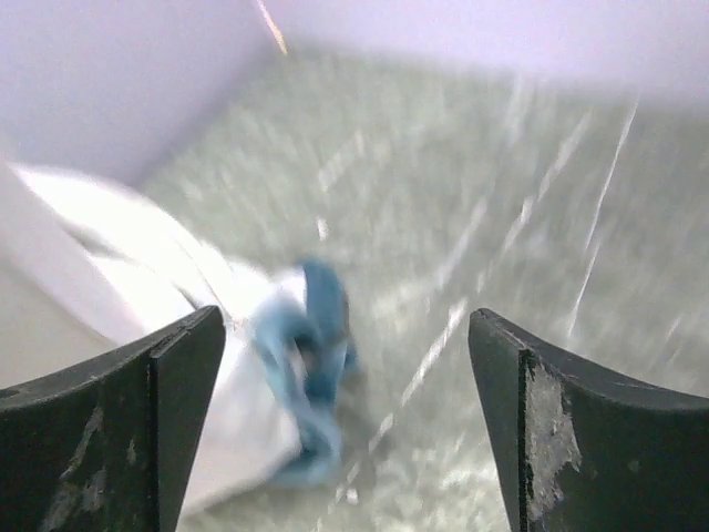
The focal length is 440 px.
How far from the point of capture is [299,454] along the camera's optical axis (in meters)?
0.270

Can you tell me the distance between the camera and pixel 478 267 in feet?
1.275

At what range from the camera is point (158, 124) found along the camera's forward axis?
0.647 m

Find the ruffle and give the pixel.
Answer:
(309,355)

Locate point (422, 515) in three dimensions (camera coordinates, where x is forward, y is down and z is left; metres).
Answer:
(0.302, 0.177, -0.042)

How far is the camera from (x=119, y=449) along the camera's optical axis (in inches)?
3.57

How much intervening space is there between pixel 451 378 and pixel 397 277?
0.355 feet

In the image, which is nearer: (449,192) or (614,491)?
(614,491)

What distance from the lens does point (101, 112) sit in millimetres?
584

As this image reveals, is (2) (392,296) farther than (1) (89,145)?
No

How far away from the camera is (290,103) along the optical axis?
2.022 ft

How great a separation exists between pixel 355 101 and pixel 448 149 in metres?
0.168

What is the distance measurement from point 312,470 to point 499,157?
34.0 cm

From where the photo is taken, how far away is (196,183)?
0.590m

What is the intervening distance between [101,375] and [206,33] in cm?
69.3

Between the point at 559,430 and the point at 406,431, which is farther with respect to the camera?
the point at 406,431

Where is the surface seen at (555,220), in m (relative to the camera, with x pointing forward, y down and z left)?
(0.388, -0.038, -0.172)

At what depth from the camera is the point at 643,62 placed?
396 mm
